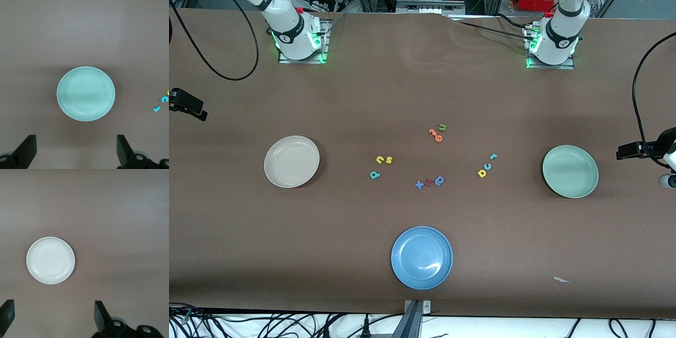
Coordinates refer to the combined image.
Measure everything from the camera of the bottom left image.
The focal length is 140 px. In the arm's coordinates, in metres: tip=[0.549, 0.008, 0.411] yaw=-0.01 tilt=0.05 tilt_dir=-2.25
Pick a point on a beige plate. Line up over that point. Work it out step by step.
Beige plate: pixel (50, 260)
Spot straight below the gripper: (64, 253)
Offset right in the picture ~ -0.058 m
Offset up in the picture ~ -0.030 m
Picture right, in the arm's axes = (cos(yaw), sin(yaw)) = (cos(-0.01), sin(-0.01)) = (1.000, -0.010)
Picture up, in the arm's axes = (-sin(yaw), cos(yaw)) = (0.010, 1.000)
Move = offset right * picture right + offset up * picture up = -0.058 * (1.000, -0.010) + (-0.030) * (0.010, 1.000) = (-0.058, -0.029) m
Target = tip + move = (0.549, 0.008) + (-0.058, -0.029) = (0.491, -0.021) m
Length of the move = sqrt((-0.058)**2 + (-0.029)**2) = 0.065 m
Already lined up (within 0.02 m)? 0.065 >= 0.02, so no
